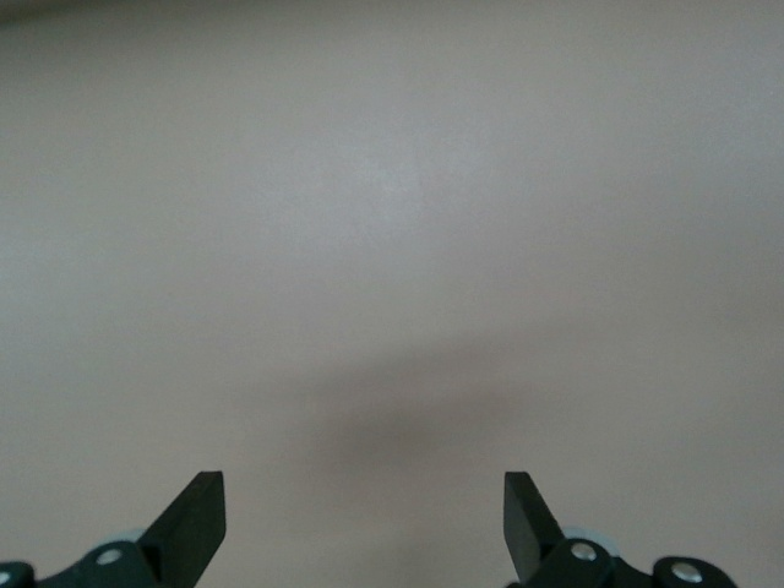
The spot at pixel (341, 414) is zero inches above the table.
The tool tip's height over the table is sixteen inches.
